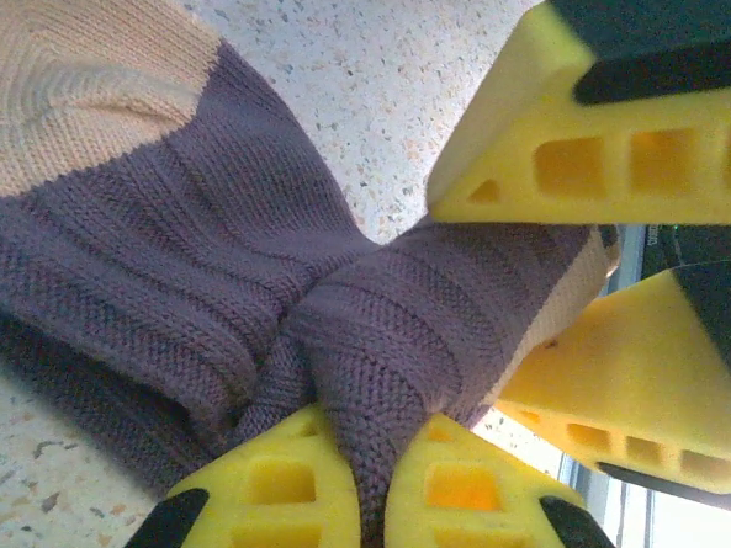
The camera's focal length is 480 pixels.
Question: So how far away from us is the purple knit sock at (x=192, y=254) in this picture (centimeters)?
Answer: I'd estimate 9.4 cm.

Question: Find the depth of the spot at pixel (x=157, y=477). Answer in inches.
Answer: About 3.5 in from the camera.

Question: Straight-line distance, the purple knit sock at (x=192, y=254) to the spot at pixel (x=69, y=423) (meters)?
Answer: They're about 0.036 m apart.

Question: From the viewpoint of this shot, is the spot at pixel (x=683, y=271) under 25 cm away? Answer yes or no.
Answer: Yes

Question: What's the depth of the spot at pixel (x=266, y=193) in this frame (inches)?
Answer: Maybe 4.3 in.

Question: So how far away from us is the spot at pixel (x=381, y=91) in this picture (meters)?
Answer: Somewhere near 0.171 m.

